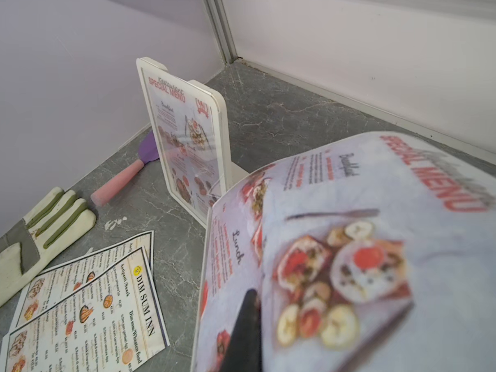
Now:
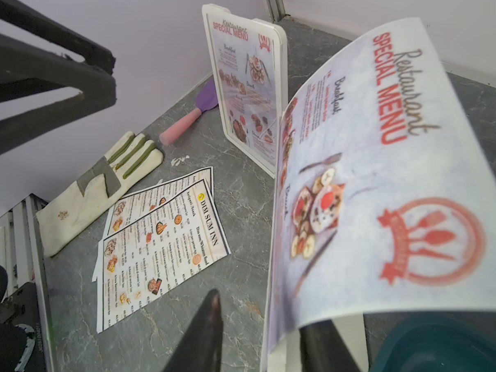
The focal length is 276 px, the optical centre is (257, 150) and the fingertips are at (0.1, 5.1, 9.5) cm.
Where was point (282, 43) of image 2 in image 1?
[221, 111]
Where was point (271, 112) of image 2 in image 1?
[214, 177]
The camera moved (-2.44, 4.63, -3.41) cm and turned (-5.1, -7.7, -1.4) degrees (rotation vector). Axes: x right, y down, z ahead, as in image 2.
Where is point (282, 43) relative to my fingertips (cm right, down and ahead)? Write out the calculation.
Same point in image 1: (221, 111)
Lens distortion: small, but non-square pixels can throw off triangulation
Depth by eye ≈ 26.4 cm
Right of the camera ≈ 2.4 cm
Down from the camera ≈ -9.5 cm
Offset = (right, down, depth) - fingertips = (2.4, -9.5, 26.4) - (0.1, 5.1, 9.5) = (2.3, -14.6, 16.9) cm
Would closing now pinch that exact spot? no
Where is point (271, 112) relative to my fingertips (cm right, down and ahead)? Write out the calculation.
Same point in image 1: (214, 177)
Lens distortion: small, but non-square pixels can throw off triangulation
Depth by eye ≈ 31.5 cm
Right of the camera ≈ 1.6 cm
Down from the camera ≈ -4.0 cm
Offset = (right, down, depth) - fingertips = (1.6, -4.0, 31.5) - (0.1, 5.1, 9.5) = (1.5, -9.1, 22.0) cm
Would closing now pinch that exact spot? no
